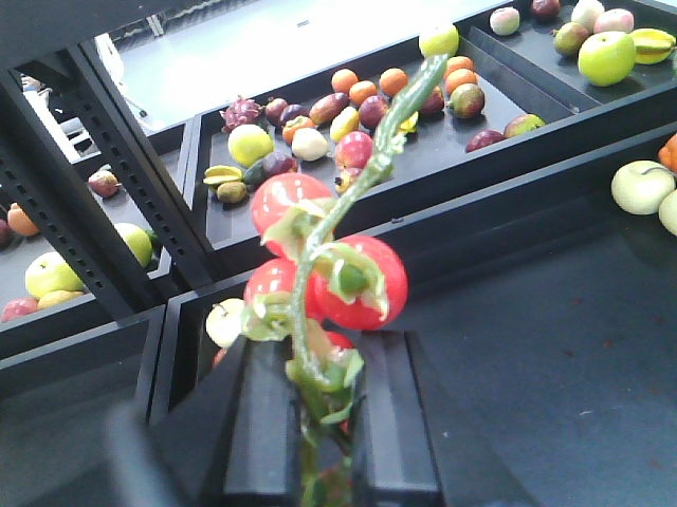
By my estimate, the surface at (44, 362) is 0.926 metres from the camera.
Taking depth into account, the surface at (432, 308) and the surface at (235, 187) are 0.604 metres apart.
Between the surface at (159, 229) and the surface at (445, 116), the nearer to the camera turns out to be the surface at (159, 229).
From the lens, the surface at (266, 146) is about 1.299 metres away.
The straight-line distance between the surface at (142, 452) and the surface at (44, 362) is 0.994 metres.
From the surface at (266, 146) to the surface at (159, 229) it is 0.514 metres.
The distance between the lens and the surface at (432, 308) is 0.810 metres.
Measured from the camera, the farther of the surface at (235, 187) and the surface at (142, 452) is the surface at (235, 187).
